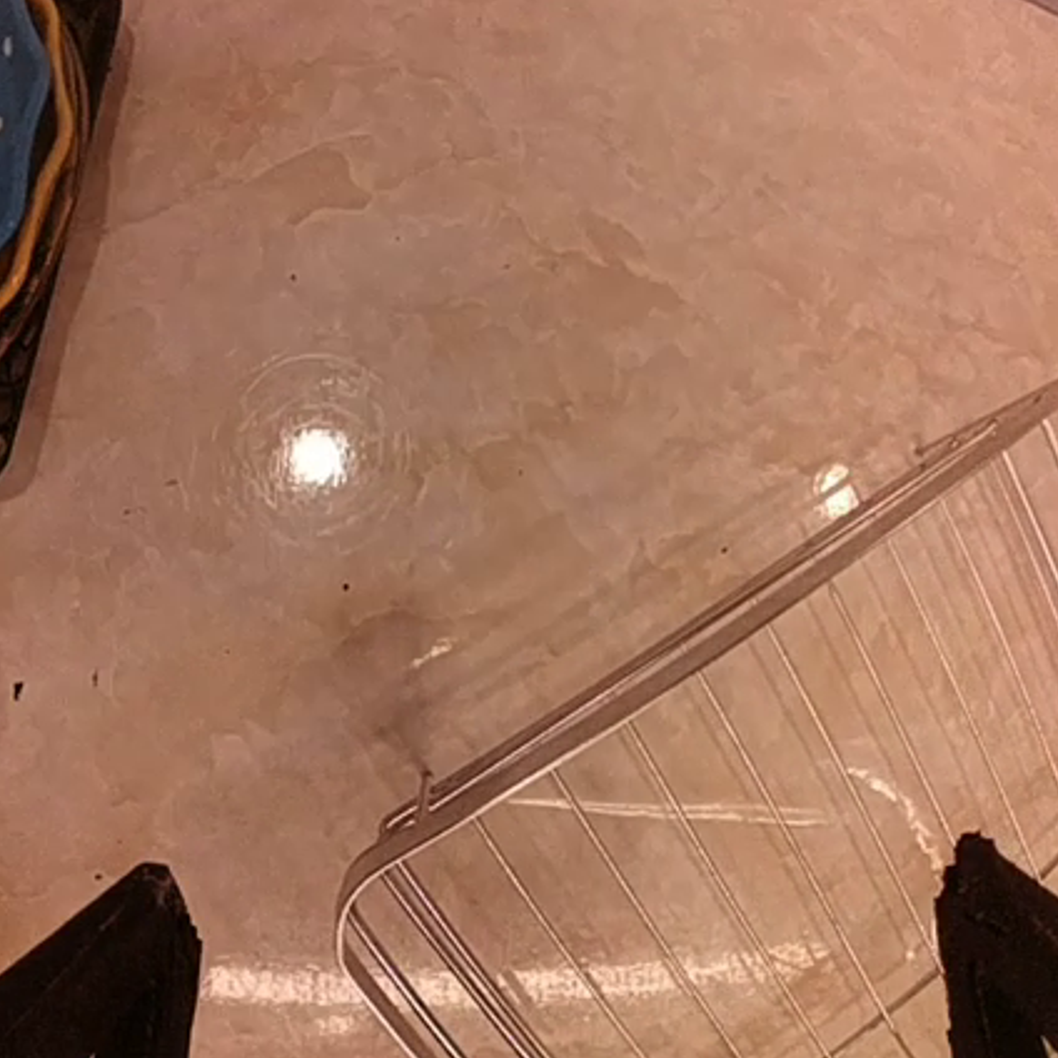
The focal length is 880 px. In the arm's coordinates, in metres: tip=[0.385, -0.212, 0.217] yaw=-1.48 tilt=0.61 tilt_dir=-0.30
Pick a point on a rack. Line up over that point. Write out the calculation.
Rack: pixel (679, 877)
Going straight down, the gripper lands at: (405, 689)
Offset right in the picture ≈ 0.100 m
Offset up in the picture ≈ -0.080 m
Picture right, in the arm's axes = (cos(yaw), sin(yaw)) = (cos(-1.48), sin(-1.48)) = (0.091, -0.996)
Picture up, in the arm's axes = (-sin(yaw), cos(yaw)) = (0.996, 0.091)
Move = offset right × picture right + offset up × picture up = 0.100 × (0.091, -0.996) + (-0.080) × (0.996, 0.091) = (-0.071, -0.107) m
Target = tip + move = (0.385, -0.212) + (-0.071, -0.107) = (0.314, -0.319) m
Distance to move = √((-0.071)² + (-0.107)²) = 0.128 m
Lined up to begin with (within 0.02 m)? 0.128 ≥ 0.02, so no
